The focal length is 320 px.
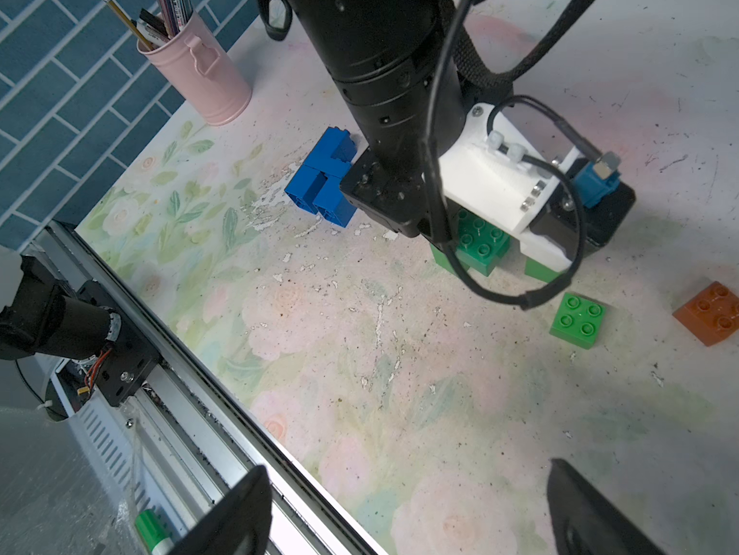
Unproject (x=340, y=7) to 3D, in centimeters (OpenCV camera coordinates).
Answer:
(-1.0, -9.2, 12.4)

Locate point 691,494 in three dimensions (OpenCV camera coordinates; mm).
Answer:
(216, 135, 193)

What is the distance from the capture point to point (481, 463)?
0.247 metres

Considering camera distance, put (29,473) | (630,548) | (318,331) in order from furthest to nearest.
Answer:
(29,473) → (318,331) → (630,548)

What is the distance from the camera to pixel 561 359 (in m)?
0.252

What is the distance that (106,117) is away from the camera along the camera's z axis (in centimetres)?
61.0

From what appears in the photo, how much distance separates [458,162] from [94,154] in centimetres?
70.2

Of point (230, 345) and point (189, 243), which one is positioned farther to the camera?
point (189, 243)

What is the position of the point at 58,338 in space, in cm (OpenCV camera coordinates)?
(-33.4, 6.3, 38.5)

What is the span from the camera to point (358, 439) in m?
0.291

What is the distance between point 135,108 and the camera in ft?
2.065

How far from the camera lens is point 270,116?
522mm

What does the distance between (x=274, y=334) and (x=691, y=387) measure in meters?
0.370

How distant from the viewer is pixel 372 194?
0.647 ft

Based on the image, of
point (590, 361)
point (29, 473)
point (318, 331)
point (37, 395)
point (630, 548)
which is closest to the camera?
point (630, 548)

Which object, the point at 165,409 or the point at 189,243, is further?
the point at 189,243

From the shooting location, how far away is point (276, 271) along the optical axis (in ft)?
1.311

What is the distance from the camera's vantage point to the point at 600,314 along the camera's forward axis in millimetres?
239

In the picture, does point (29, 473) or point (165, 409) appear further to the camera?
point (29, 473)

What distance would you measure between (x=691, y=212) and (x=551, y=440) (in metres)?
0.216

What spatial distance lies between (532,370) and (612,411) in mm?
61

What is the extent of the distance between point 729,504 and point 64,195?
90.8 centimetres

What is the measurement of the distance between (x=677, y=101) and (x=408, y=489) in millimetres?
420
